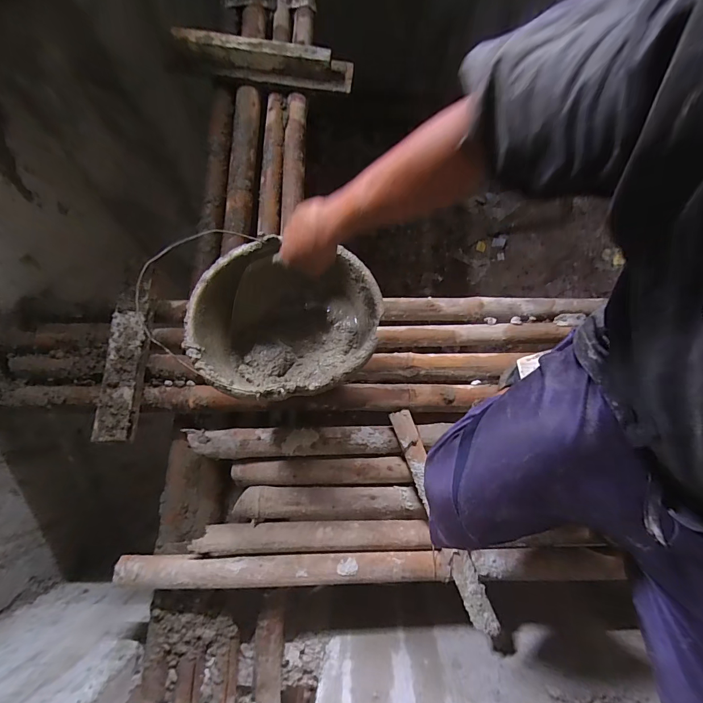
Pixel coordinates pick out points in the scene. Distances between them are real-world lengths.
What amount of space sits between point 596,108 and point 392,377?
560 mm

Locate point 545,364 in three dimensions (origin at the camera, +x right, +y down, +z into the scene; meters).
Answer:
(0.257, 0.016, 0.487)

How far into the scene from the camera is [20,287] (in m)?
0.788

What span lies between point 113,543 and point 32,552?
258 mm

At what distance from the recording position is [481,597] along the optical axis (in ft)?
2.103

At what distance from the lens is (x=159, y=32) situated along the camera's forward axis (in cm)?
115.9

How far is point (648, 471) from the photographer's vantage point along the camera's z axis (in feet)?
1.305

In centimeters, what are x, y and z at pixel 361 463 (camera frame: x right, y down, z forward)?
(1.9, 21.0, 69.6)

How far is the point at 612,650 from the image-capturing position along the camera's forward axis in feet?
2.234

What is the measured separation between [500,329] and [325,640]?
69.4 cm

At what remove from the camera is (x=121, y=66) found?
3.530 ft

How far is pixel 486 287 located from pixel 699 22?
7.810 feet

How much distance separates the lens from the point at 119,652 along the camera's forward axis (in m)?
0.666

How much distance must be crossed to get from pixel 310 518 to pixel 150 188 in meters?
1.240

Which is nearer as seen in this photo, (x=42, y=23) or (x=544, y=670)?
(x=544, y=670)

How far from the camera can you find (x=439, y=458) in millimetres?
478

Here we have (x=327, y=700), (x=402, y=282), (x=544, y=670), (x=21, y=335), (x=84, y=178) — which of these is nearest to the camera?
(x=327, y=700)

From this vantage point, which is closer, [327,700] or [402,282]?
[327,700]

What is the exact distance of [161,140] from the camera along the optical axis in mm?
1286

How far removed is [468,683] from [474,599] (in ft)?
0.376

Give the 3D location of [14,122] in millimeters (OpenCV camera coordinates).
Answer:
(-719, -489, 783)

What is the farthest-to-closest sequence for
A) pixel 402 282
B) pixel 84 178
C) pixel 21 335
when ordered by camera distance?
pixel 402 282, pixel 84 178, pixel 21 335

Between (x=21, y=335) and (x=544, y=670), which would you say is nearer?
(x=544, y=670)
